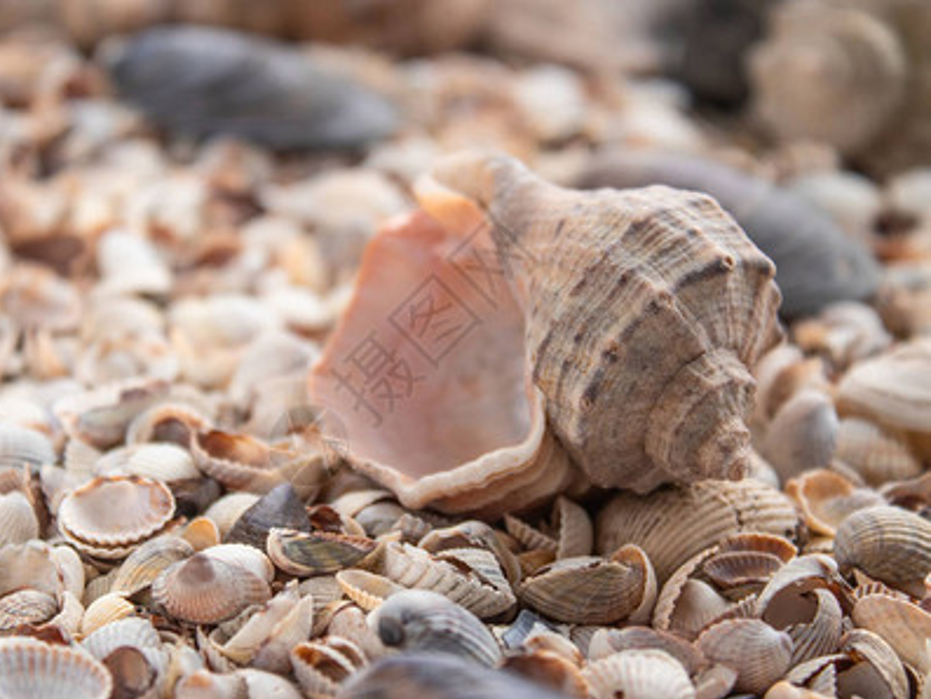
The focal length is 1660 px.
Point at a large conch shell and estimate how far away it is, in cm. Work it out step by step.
Position in the image: (578, 338)
Edge pixels: (315, 371), (775, 315)
Span in the image = √((775 - 315)² + (371 - 315)²) = 463 px
Actual span ≈ 8.4 cm
Depth = focal length · actual span / span in the image = 1660 · 8.4 / 463 = 30.1 cm
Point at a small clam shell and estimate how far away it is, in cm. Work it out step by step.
Position in the image: (692, 519)
Edge pixels: (596, 533), (791, 505)
Span in the image = √((791 - 596)² + (533 - 505)²) = 197 px
Actual span ≈ 3.7 cm
Depth = focal length · actual span / span in the image = 1660 · 3.7 / 197 = 31.2 cm
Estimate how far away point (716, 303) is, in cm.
29.1
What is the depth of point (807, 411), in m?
0.34
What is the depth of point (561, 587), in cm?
28.7
